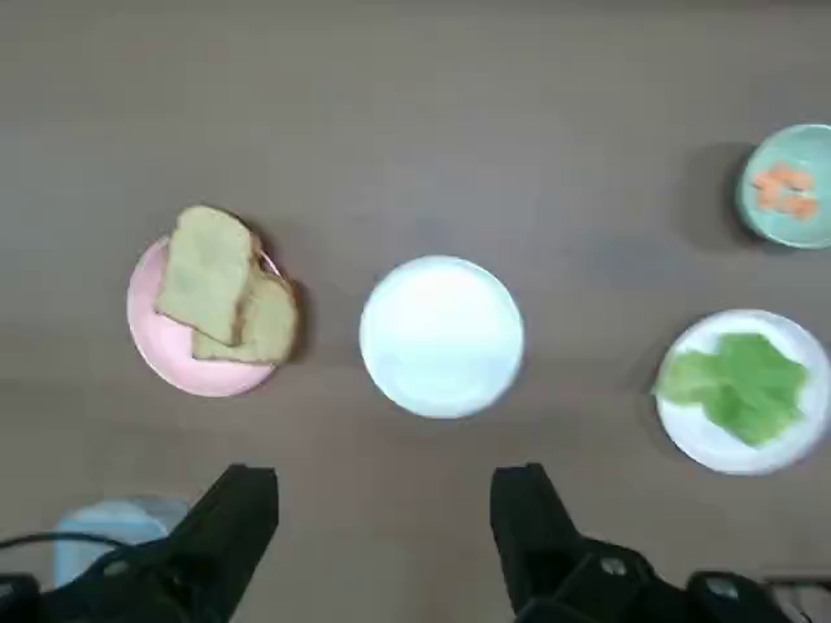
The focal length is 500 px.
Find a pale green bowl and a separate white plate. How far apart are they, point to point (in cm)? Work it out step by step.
Pale green bowl: at (797, 146), depth ≈ 52.8 cm
Separate white plate: at (443, 336), depth ≈ 57.2 cm
Difference in the image plane ≈ 42.6 cm
Depth difference = 57.2 - 52.8 = 4.4 cm
Distance = √(difference in the image plane² + depth difference²) = √(42.6² + 4.4²) = 42.8 cm
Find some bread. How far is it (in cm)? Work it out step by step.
Position in the image: (212, 249)
Edges: (196, 329), (223, 211)
Apparent size = √((223 - 196)² + (329 - 211)²) = 121 px
True size ≈ 13.7 cm
Depth = focal length · true size / apparent size = 500 · 13.7 / 121 = 56.6 cm
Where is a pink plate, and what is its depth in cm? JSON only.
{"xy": [162, 340], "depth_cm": 61.0}
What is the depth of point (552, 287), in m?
0.578
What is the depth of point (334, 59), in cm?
57.5
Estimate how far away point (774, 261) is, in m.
0.554
